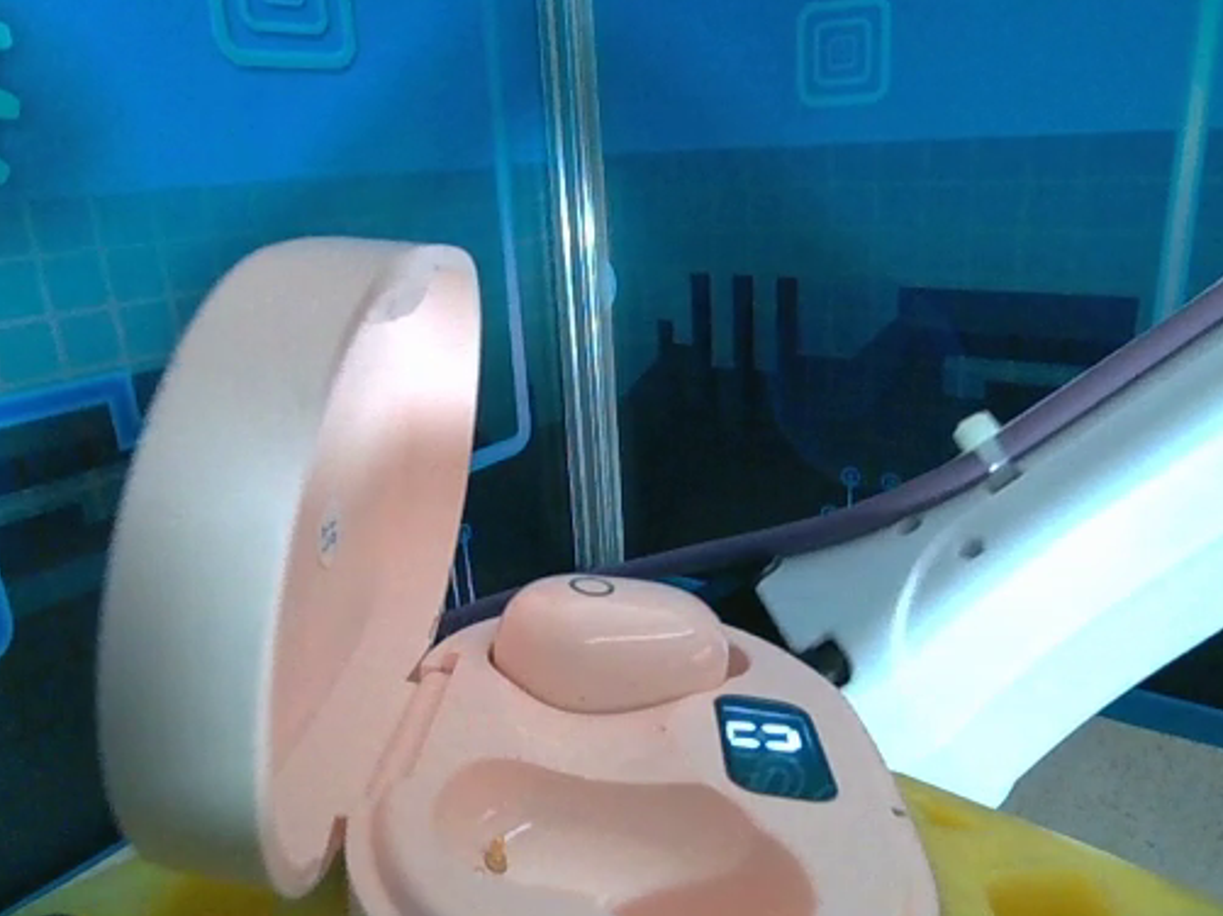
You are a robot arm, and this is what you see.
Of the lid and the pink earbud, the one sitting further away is the pink earbud.
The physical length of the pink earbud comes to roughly 0.8 in.
